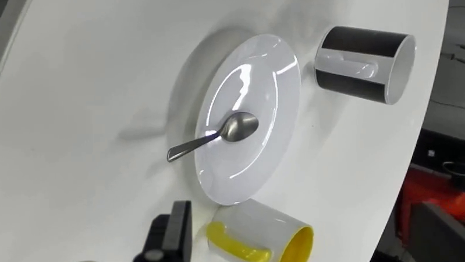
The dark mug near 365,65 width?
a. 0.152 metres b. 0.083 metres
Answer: b. 0.083 metres
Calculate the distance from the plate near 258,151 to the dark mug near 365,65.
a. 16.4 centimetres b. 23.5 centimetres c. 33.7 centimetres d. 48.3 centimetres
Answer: a. 16.4 centimetres
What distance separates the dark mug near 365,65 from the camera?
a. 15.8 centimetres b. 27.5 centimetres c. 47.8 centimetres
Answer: c. 47.8 centimetres
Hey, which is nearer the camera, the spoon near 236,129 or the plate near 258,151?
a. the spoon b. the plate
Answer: a. the spoon
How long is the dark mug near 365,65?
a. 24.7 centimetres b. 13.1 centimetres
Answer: b. 13.1 centimetres
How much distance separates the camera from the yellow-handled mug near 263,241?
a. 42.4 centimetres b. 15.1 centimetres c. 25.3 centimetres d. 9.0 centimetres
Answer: a. 42.4 centimetres
